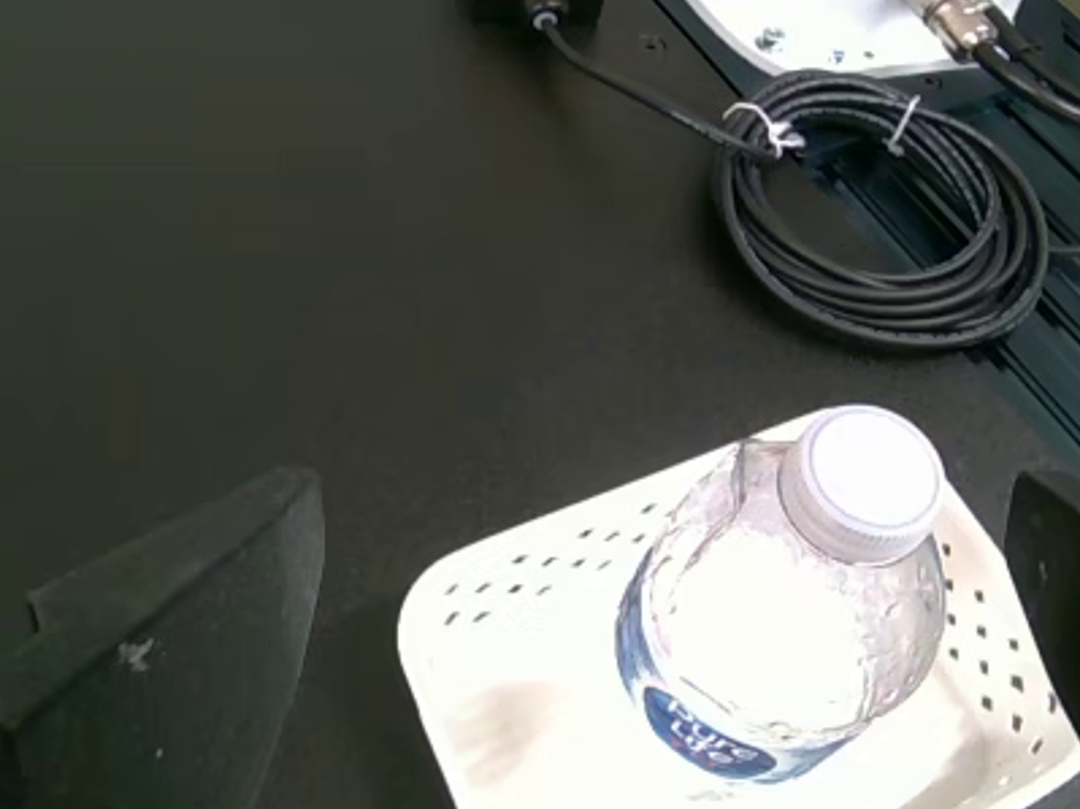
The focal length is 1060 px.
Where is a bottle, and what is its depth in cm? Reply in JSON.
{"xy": [786, 602], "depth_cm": 20.7}
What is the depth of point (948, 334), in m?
0.463
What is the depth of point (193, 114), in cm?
49.1
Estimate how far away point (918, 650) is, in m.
0.220
